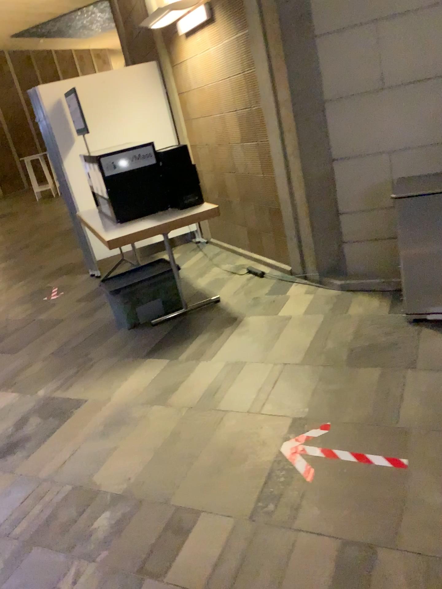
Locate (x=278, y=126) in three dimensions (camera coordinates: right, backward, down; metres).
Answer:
(0.41, -3.36, -1.12)

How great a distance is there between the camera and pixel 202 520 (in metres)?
1.83

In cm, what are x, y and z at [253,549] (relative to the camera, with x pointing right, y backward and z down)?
(11, -167, 90)

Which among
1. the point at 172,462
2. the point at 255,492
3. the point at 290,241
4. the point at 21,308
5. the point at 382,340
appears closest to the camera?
the point at 255,492

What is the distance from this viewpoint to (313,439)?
2.11 meters

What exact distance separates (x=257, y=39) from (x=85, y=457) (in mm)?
2757

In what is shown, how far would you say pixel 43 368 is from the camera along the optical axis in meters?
3.42

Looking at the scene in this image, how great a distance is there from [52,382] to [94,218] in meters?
1.52

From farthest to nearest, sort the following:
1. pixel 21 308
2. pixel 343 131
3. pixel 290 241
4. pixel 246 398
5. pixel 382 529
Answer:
pixel 21 308 → pixel 290 241 → pixel 343 131 → pixel 246 398 → pixel 382 529

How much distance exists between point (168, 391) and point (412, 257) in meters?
1.59

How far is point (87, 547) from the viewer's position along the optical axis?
1.83m

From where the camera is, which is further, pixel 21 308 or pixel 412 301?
pixel 21 308

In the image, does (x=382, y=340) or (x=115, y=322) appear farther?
(x=115, y=322)

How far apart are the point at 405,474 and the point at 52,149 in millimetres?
4474

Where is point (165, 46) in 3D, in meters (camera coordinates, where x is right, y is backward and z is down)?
(-0.52, -4.72, -2.35)

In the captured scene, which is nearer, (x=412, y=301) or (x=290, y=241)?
(x=412, y=301)

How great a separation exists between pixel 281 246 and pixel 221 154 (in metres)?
1.04

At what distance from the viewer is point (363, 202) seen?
3.45 meters

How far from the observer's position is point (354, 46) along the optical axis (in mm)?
3092

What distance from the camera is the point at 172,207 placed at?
12.2ft

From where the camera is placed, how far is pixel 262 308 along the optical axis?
355 centimetres

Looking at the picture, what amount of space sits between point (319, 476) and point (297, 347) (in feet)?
3.51

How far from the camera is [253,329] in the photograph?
128 inches
